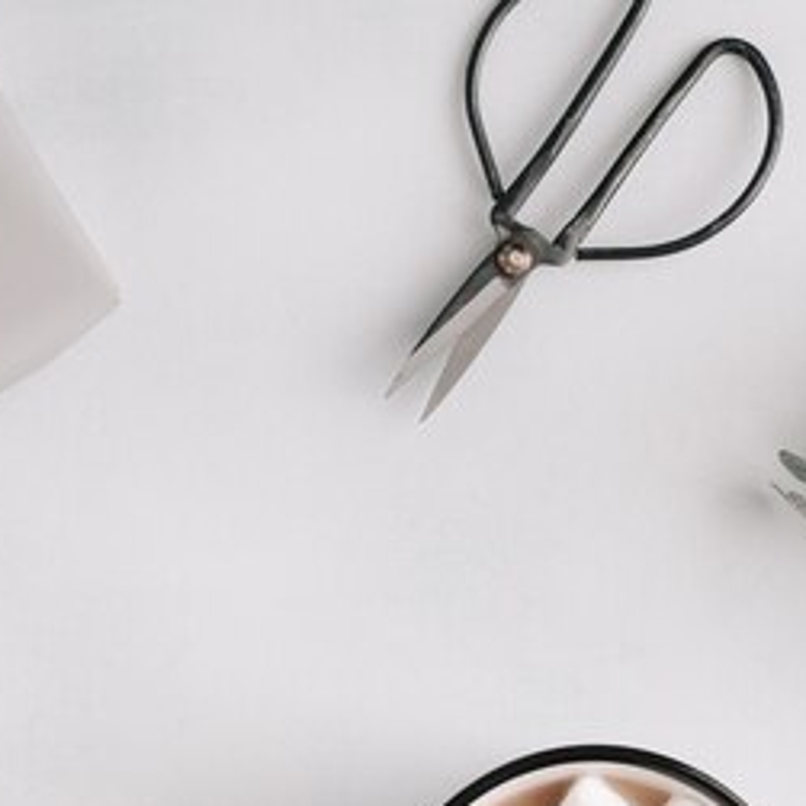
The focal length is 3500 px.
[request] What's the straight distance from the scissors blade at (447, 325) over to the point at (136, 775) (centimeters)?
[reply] 11.2 centimeters
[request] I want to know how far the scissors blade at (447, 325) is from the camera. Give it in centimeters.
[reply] 71.3 centimeters
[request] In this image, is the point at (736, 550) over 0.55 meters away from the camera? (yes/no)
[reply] Yes
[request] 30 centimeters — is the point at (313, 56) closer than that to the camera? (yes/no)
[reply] No
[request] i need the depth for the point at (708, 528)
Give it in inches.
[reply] 28.6 inches
